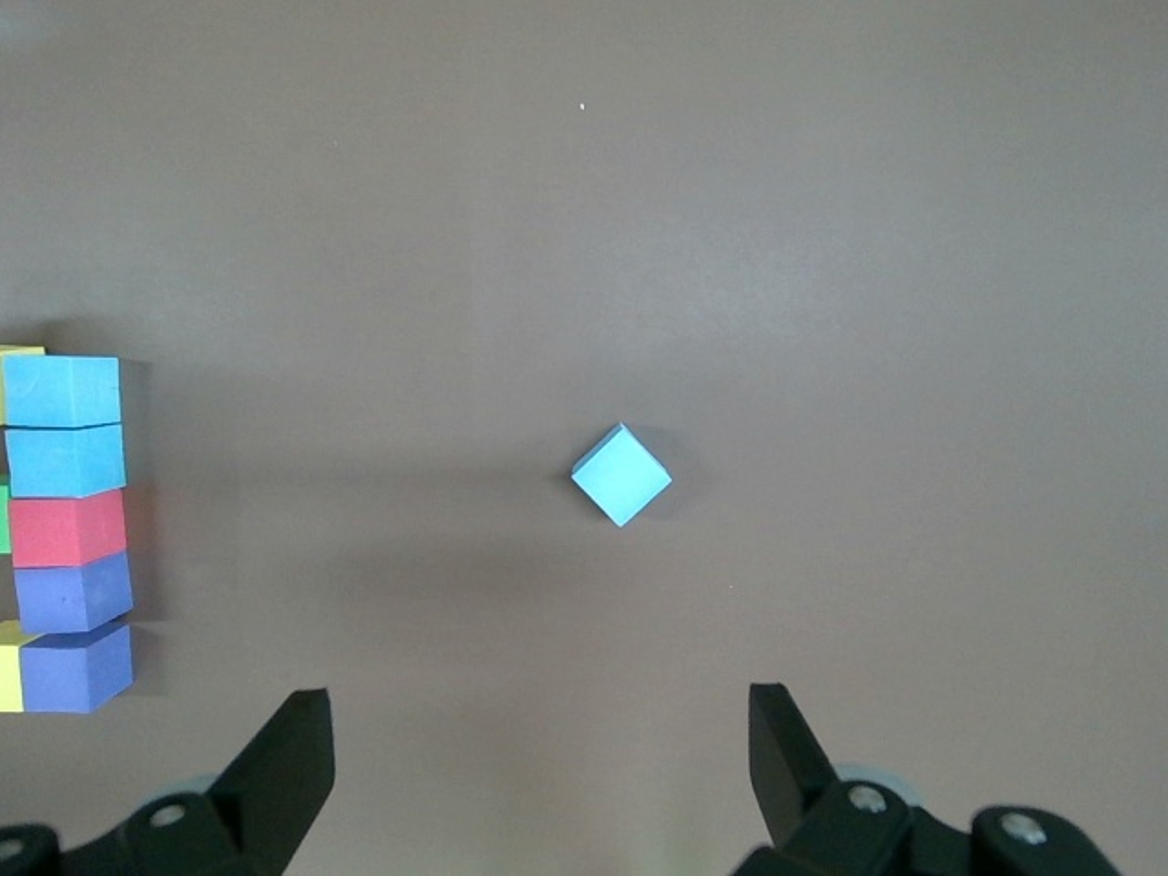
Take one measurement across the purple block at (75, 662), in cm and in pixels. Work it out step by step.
Physical size: about 6.9 cm
Edge pixels: (73, 634), (81, 712)
Apparent size = sqrt((81 - 73)^2 + (712 - 634)^2) = 78 px
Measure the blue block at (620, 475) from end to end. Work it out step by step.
Physical size: about 6.4 cm
Edge pixels: (595, 448), (647, 504)
Apparent size = sqrt((647 - 595)^2 + (504 - 448)^2) = 76 px
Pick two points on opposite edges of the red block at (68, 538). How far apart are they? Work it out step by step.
Physical size: about 6.0 cm
Edge pixels: (65, 498), (71, 565)
Apparent size = sqrt((71 - 65)^2 + (565 - 498)^2) = 67 px
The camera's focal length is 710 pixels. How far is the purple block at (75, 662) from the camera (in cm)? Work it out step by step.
Distance = focal length * physical size / apparent size = 710 * 6.9 / 78 = 62.8 cm
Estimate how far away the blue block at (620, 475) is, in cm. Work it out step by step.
Distance = focal length * physical size / apparent size = 710 * 6.4 / 76 = 59.8 cm
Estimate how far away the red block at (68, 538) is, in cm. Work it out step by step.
Distance = focal length * physical size / apparent size = 710 * 6.0 / 67 = 63.6 cm
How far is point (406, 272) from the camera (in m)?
0.631
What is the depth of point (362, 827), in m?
0.703
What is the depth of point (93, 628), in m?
0.651
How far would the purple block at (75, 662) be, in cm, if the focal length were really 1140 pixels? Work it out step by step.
Distance = focal length * physical size / apparent size = 1140 * 6.9 / 78 = 100.8 cm
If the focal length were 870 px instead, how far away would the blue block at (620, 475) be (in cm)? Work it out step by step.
Distance = focal length * physical size / apparent size = 870 * 6.4 / 76 = 73.3 cm
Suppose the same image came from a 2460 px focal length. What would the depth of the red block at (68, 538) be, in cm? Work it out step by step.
Distance = focal length * physical size / apparent size = 2460 * 6.0 / 67 = 220.3 cm
